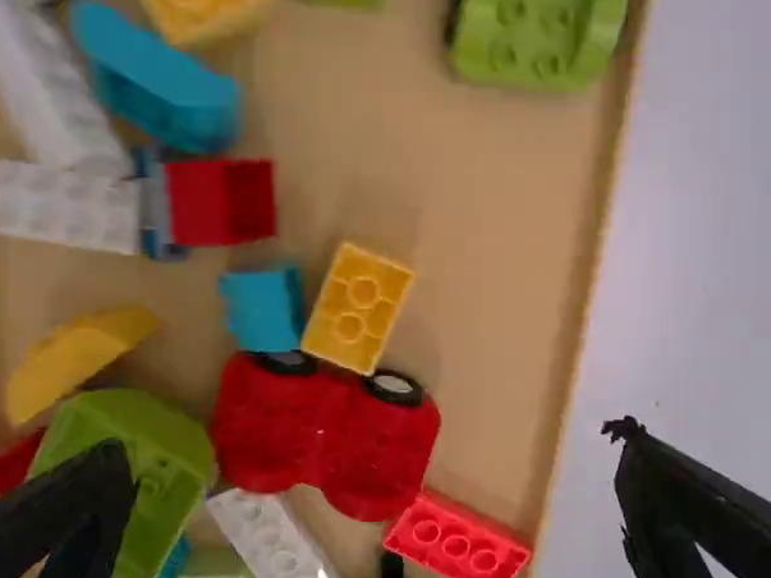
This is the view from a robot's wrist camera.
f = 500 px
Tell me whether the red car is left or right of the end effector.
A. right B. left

B

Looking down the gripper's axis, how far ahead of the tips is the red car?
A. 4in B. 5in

A

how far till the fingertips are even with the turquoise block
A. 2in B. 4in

B

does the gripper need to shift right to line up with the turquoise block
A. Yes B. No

B

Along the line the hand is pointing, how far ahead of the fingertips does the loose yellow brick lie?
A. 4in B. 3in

A

